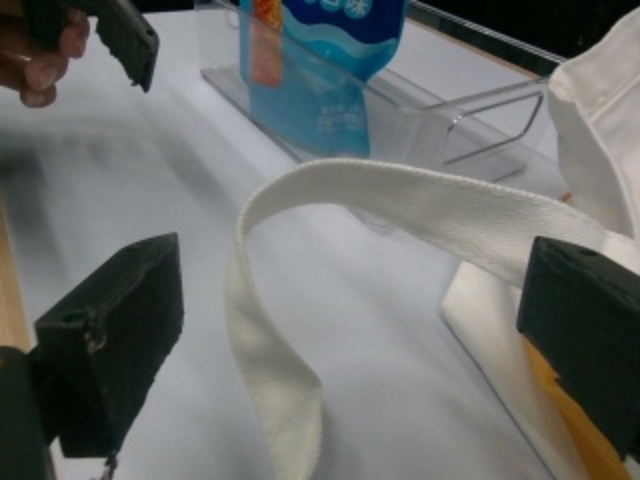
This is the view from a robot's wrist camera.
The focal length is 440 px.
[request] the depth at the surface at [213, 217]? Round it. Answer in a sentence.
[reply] The surface at [213, 217] lies at roughly 10 in from the camera.
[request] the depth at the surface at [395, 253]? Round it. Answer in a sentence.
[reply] The surface at [395, 253] lies at roughly 10 in from the camera.
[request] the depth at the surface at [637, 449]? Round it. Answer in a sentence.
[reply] The surface at [637, 449] lies at roughly 3 in from the camera.
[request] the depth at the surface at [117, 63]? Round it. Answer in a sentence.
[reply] The surface at [117, 63] lies at roughly 16 in from the camera.
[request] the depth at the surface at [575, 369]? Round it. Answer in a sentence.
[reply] The surface at [575, 369] lies at roughly 3 in from the camera.
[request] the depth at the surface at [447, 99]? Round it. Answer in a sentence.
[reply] The surface at [447, 99] lies at roughly 16 in from the camera.
